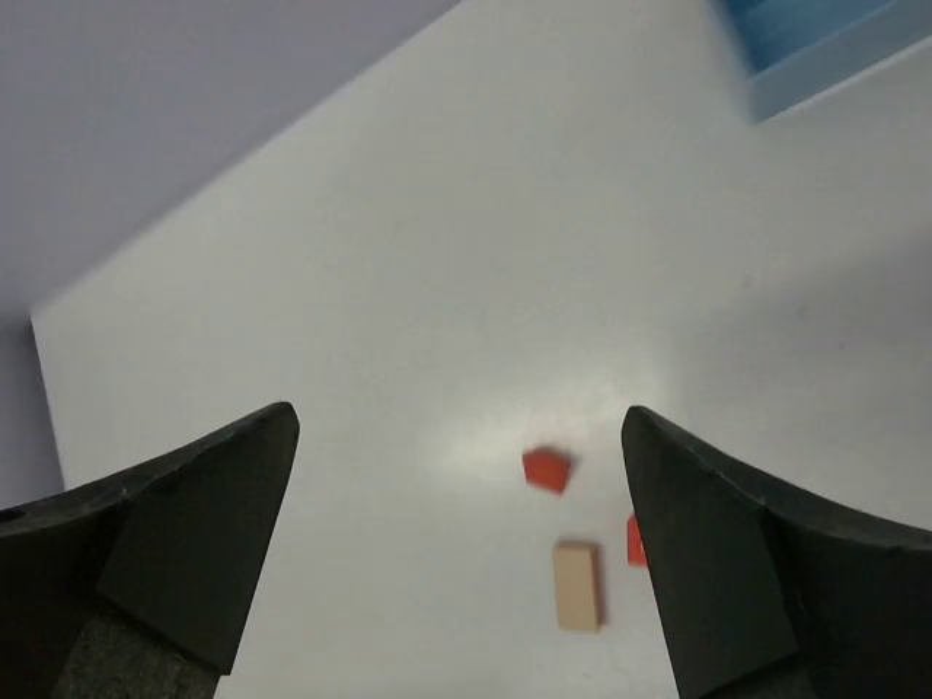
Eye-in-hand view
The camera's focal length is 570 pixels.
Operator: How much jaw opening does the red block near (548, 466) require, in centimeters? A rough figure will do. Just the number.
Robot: 3
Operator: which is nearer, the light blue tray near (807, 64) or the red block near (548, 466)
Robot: light blue tray
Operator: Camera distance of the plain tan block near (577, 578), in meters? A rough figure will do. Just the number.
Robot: 0.40
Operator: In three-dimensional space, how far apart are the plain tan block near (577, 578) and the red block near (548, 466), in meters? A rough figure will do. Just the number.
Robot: 0.08
